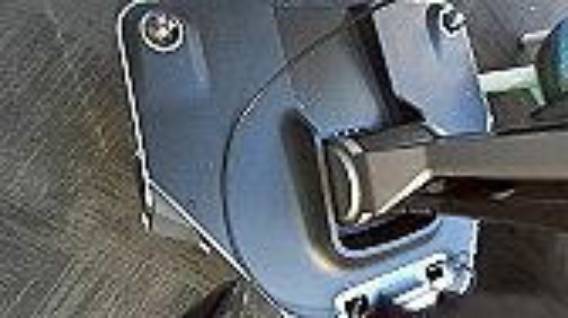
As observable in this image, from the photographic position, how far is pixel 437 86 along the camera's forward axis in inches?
21.98

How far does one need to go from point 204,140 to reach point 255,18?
20.7cm

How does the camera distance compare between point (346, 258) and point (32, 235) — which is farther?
point (32, 235)

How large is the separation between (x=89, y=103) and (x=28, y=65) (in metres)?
0.114

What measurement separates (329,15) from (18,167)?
24.61 inches

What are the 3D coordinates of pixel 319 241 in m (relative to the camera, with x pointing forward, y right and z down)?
(0.448, 0.058, 0.110)

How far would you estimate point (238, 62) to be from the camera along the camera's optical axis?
44.0cm

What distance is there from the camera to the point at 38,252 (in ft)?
1.869

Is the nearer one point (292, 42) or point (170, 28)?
point (170, 28)

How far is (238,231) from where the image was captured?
410mm

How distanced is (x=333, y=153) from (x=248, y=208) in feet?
0.465

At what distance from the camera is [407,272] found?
0.491m

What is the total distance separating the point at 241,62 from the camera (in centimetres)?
44.2

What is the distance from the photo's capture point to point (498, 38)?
1222 mm

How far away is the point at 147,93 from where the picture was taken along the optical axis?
0.387 meters

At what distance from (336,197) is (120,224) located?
0.456m

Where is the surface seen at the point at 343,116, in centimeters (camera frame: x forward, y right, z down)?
(51.8, 10.8, -8.7)

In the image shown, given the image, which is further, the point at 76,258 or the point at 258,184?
the point at 76,258

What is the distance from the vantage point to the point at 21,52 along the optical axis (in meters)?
0.550

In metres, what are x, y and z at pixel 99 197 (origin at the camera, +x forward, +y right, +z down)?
(0.607, -0.362, 0.061)

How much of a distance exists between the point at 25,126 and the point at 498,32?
1.601 m
